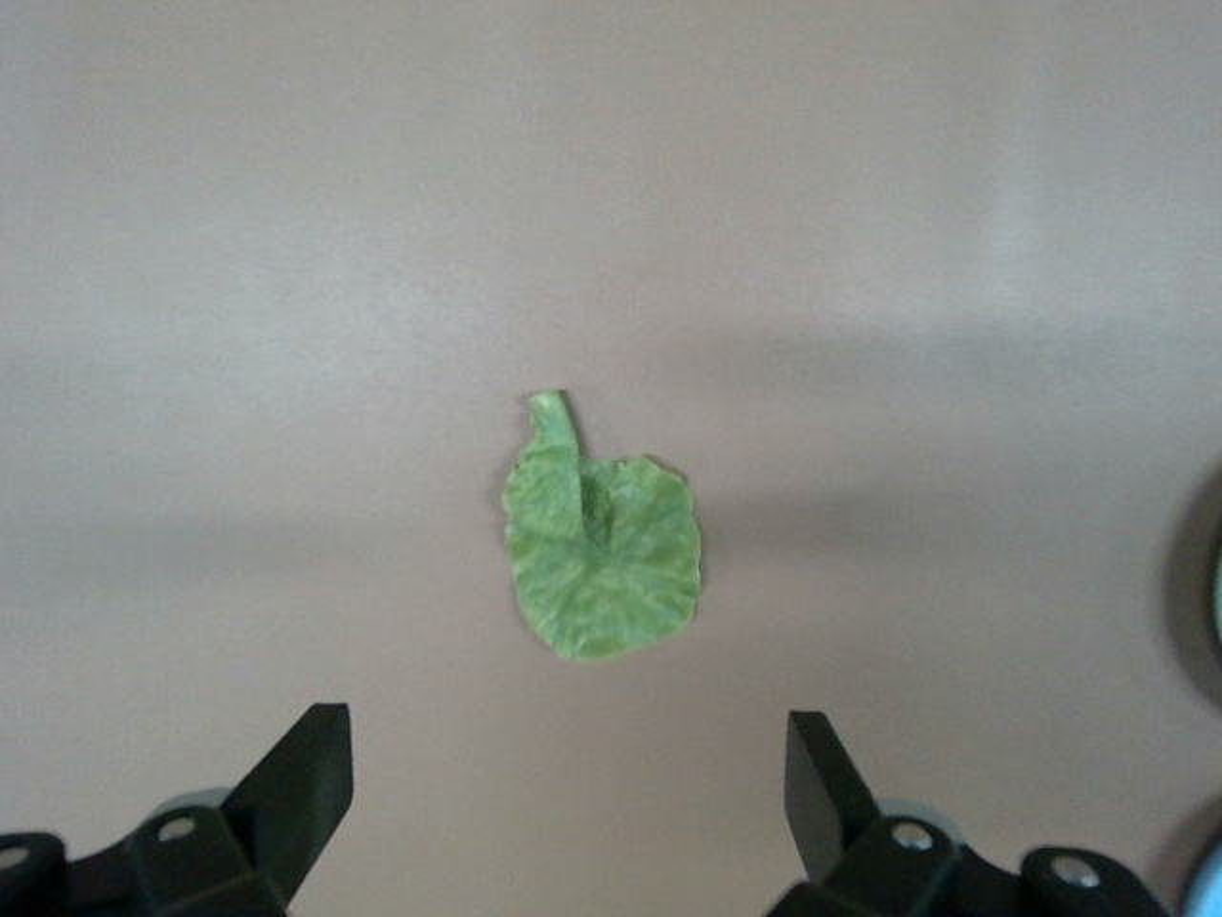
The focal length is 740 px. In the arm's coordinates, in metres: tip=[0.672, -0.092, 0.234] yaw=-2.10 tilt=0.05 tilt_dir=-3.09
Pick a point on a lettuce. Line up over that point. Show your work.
Lettuce: at (600, 556)
Where the gripper would land: (585, 527)
Gap right in the picture ~ 0.008 m
Gap up in the picture ~ -0.019 m
Picture right, in the arm's axes = (cos(yaw), sin(yaw)) = (cos(-2.10), sin(-2.10)) = (-0.505, -0.863)
Picture up, in the arm's axes = (-sin(yaw), cos(yaw)) = (0.863, -0.505)
Move = gap right * picture right + gap up * picture up = 0.008 * (-0.505, -0.863) + (-0.019) * (0.863, -0.505) = (-0.020, 0.003) m
New position = tip + move = (0.672, -0.092) + (-0.020, 0.003) = (0.652, -0.089) m
Distance to move = sqrt((-0.020)**2 + 0.003**2) = 0.02022 m
Already lined up (within 0.02 m)? 0.02022 >= 0.02, so no
